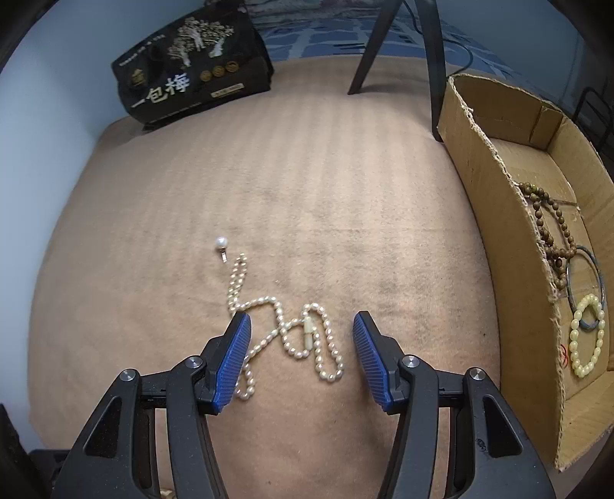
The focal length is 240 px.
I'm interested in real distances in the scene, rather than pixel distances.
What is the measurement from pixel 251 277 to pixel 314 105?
0.197 metres

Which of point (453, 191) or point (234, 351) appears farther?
point (453, 191)

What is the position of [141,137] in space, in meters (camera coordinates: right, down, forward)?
(-0.274, -0.201, 0.296)

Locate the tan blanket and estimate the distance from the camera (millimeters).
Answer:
(307, 173), 177 millimeters

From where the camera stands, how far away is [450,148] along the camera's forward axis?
5.82 inches

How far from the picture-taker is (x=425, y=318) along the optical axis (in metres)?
0.116

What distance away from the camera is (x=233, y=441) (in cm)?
10.6

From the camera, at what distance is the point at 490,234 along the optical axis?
0.358 ft

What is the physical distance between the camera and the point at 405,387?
67 mm

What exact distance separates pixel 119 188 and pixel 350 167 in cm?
29.8

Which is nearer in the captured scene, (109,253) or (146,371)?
(146,371)

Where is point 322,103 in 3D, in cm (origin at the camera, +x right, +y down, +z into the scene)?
(2.3, -16.7, 21.9)

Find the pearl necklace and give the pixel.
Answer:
(286, 330)

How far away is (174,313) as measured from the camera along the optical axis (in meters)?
0.150

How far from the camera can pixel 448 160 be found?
0.157m

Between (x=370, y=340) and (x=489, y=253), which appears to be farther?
(x=489, y=253)

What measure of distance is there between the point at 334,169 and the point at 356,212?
1.76 inches

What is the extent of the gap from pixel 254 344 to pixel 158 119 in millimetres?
367

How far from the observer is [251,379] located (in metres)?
0.121
